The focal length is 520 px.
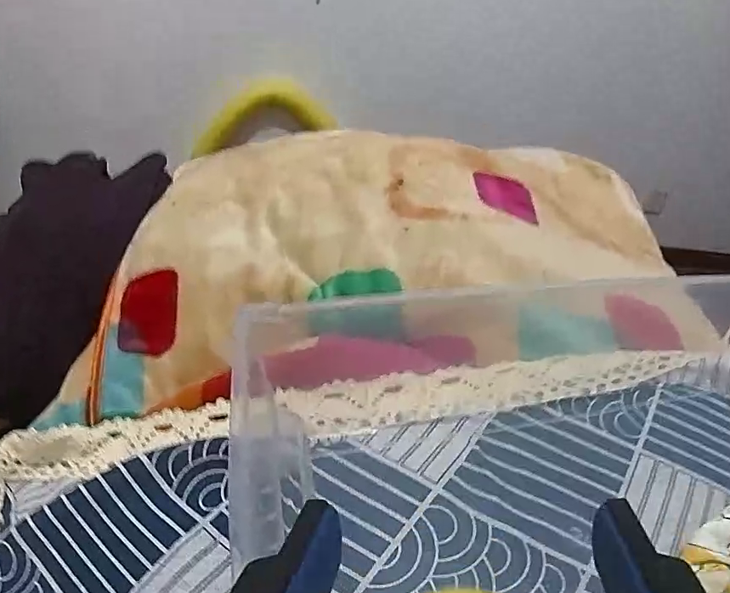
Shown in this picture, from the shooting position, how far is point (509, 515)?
0.637ft

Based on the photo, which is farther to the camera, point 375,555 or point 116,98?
point 116,98

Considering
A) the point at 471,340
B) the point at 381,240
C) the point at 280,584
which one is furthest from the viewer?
the point at 381,240

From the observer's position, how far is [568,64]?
4.347ft

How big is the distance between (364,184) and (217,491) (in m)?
0.47

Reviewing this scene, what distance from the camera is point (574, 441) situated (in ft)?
0.73

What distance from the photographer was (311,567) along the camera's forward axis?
8.5 centimetres

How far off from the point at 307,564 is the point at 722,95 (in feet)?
6.26

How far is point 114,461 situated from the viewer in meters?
0.22

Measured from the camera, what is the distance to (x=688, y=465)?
205 mm

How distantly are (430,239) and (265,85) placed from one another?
958 millimetres

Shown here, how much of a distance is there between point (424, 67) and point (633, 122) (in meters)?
0.69

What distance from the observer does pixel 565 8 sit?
1225 mm

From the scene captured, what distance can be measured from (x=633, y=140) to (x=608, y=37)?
1.212ft

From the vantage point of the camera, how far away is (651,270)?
24.57 inches

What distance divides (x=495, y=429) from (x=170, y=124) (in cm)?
135.5

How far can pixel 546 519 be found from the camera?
19.1 centimetres

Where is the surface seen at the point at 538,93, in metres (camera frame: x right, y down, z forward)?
(0.469, -0.605, 1.378)

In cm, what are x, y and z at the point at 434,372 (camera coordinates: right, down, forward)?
(3.0, 3.3, 22.5)

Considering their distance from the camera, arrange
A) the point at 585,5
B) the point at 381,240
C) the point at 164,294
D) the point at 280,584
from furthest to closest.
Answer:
the point at 585,5 → the point at 381,240 → the point at 164,294 → the point at 280,584

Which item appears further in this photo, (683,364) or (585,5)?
(585,5)

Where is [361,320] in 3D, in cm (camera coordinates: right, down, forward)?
(-0.1, 0.9, 20.1)

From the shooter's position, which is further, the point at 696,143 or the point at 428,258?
the point at 696,143
